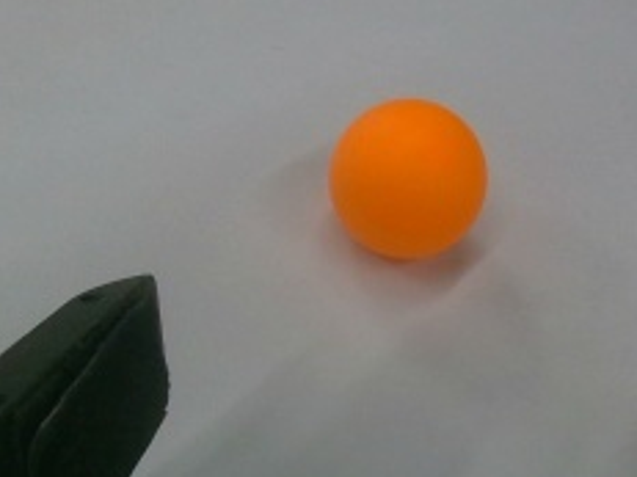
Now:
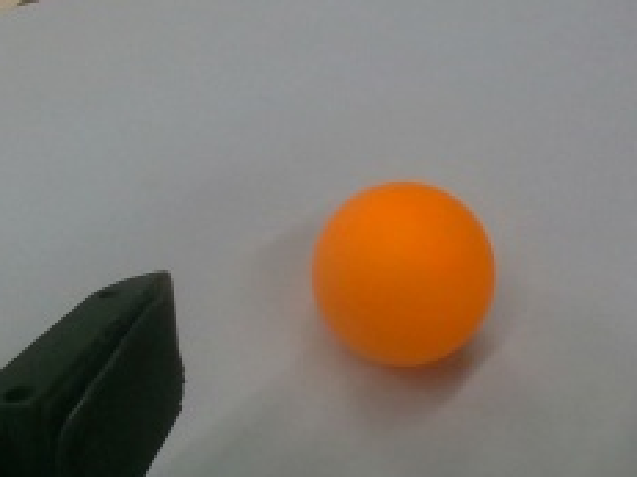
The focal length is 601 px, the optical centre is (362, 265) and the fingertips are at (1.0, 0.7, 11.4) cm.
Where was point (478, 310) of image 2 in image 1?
[473, 207]
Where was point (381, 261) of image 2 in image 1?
[389, 162]
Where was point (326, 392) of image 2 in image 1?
[339, 287]
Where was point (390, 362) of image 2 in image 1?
[395, 255]
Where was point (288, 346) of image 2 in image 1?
[304, 251]
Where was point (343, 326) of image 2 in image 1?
[355, 225]
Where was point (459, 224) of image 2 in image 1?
[455, 134]
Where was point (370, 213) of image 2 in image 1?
[380, 124]
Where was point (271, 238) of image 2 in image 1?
[286, 166]
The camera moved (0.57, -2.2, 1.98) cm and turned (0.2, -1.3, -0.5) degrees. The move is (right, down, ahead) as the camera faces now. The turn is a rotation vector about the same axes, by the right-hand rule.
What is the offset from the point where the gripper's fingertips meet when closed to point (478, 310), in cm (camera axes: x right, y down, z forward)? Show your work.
Match in image 1: (473, 207)
Lens distortion: small
With the camera's turn undone = (473, 207) rotated by (-0.2, 1.3, 0.5) degrees = (488, 210)
Shift in y = 210 - 310 = -100 px
Pixels from centre = 210 - 265 = -55 px
Depth = (focal length * move down - pixels from centre * move ahead) / shift = (601 * (-2.2) - (-55) * 1.98) / (-100) = (-1322.2 - (-108.9)) / (-100) = -1213.3 / (-100) = 12.1 cm
Right of the camera = (x - centre x) * depth / focal length = (478 - 362) * 12.1 / 601 = 2.3 cm
Down from the camera = (y - centre y) * depth / focal length = (310 - 265) * 12.1 / 601 = 0.9 cm
From the fingertips = (right, down, depth) - fingertips = (2.3, 0.9, 12.1) - (1.0, 0.7, 11.4) = (1.3, 0.2, 0.7) cm
Would the fingertips close on that exact spot? maybe
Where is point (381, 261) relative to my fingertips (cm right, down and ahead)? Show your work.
Match in image 1: (389, 162)
Lens distortion: small
With the camera's turn undone = (389, 162) rotated by (-0.2, 1.3, 0.5) degrees = (404, 164)
Shift in y = 164 - 261 = -97 px
Pixels from centre = 164 - 265 = -101 px
Depth = (focal length * move down - pixels from centre * move ahead) / shift = (601 * (-2.2) - (-101) * 1.98) / (-97) = (-1322.2 - (-199.98)) / (-97) = -1122.22 / (-97) = 11.6 cm
Right of the camera = (x - centre x) * depth / focal length = (381 - 362) * 11.6 / 601 = 0.4 cm
Down from the camera = (y - centre y) * depth / focal length = (261 - 265) * 11.6 / 601 = -0.1 cm
From the fingertips = (right, down, depth) - fingertips = (0.4, -0.1, 11.6) - (1.0, 0.7, 11.4) = (-0.6, -0.8, 0.2) cm
Would the fingertips close on that exact spot? yes
